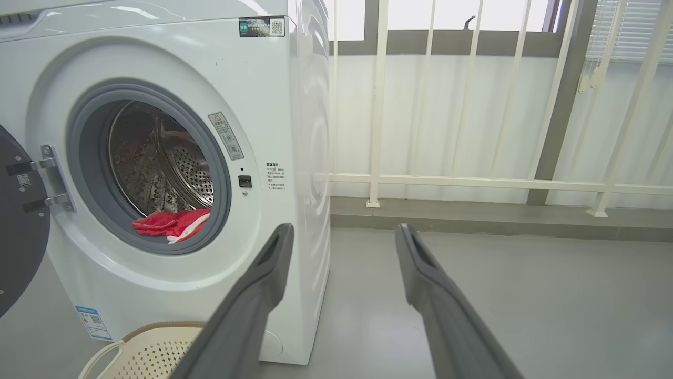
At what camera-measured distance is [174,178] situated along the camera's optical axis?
0.90 metres

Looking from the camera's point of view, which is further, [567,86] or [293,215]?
[567,86]

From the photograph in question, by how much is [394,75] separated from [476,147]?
0.57 m

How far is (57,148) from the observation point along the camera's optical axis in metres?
0.49

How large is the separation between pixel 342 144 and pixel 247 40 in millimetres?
1094

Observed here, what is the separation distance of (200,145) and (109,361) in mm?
484

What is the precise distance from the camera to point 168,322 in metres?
0.59

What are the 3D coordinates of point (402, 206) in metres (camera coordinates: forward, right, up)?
(1.474, 0.390, 0.026)

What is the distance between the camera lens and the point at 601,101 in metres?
1.12

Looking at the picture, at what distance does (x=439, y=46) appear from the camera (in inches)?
47.34

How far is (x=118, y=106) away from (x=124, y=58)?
13.4 centimetres

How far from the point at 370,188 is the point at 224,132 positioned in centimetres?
107.9

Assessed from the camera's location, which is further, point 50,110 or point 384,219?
point 384,219

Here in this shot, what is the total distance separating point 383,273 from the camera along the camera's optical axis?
1001mm

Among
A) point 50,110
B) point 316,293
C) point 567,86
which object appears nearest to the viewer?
point 50,110

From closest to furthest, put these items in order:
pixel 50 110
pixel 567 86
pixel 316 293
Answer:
pixel 50 110 → pixel 316 293 → pixel 567 86

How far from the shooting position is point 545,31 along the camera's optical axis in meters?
1.09

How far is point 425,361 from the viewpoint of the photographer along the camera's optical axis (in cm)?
65.5

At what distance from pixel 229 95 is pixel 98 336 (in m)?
0.76

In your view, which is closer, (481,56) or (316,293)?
(316,293)

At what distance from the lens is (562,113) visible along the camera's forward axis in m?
1.19

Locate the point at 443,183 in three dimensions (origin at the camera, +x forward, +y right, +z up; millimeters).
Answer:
(1381, 589, 143)

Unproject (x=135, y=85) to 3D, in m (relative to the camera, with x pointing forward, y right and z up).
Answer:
(0.424, -0.336, 0.211)
